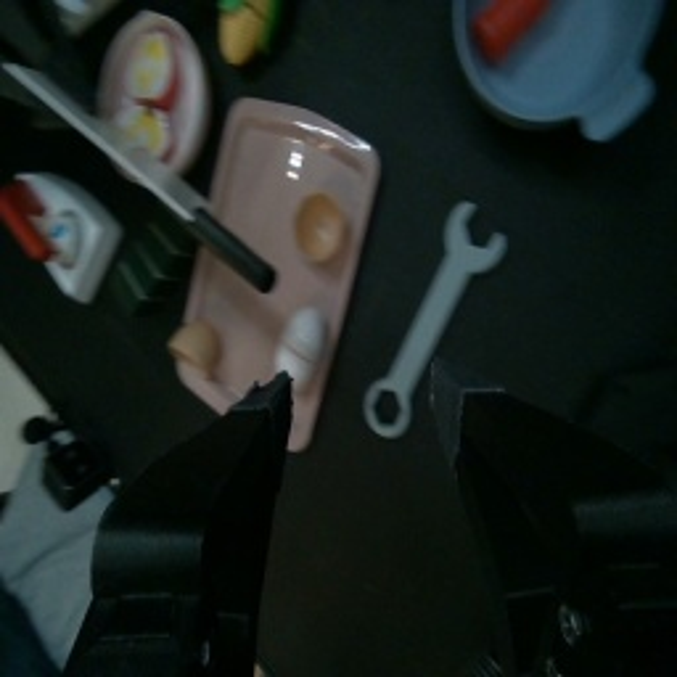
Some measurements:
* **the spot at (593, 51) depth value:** 0.287 m
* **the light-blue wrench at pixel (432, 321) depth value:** 0.338 m
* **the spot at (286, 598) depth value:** 0.397 m
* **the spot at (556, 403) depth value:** 0.308 m
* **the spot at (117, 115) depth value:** 0.403 m
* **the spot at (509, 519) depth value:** 0.110 m
